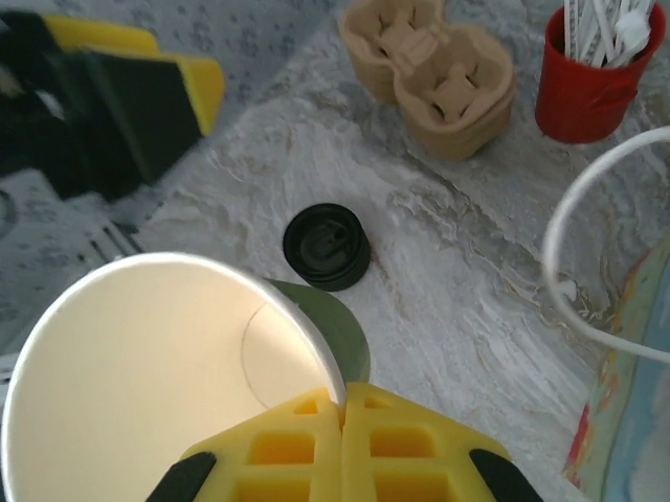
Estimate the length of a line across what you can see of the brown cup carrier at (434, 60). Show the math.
True size ≈ 12.5 cm
Edge pixels: (388, 103), (472, 25)
Size in pixels = √((472 - 388)² + (103 - 25)²) = 115 px
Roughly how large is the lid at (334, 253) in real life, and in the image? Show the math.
True size ≈ 10.2 cm
Edge pixels: (297, 215), (360, 279)
Size in pixels = √((360 - 297)² + (279 - 215)²) = 90 px
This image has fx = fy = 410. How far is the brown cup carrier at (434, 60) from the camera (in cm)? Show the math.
Depth = focal length · true size / size in pixels = 410 · 12.5 / 115 = 44.6 cm
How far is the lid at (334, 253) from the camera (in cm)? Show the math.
Depth = focal length · true size / size in pixels = 410 · 10.2 / 90 = 46.5 cm
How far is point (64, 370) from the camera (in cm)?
10.6
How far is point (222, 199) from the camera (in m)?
0.607
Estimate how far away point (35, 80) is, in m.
0.198
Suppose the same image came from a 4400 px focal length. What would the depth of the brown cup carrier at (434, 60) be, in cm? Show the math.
Depth = focal length · true size / size in pixels = 4400 · 12.5 / 115 = 478.3 cm
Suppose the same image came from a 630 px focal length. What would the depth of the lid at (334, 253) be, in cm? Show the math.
Depth = focal length · true size / size in pixels = 630 · 10.2 / 90 = 71.4 cm
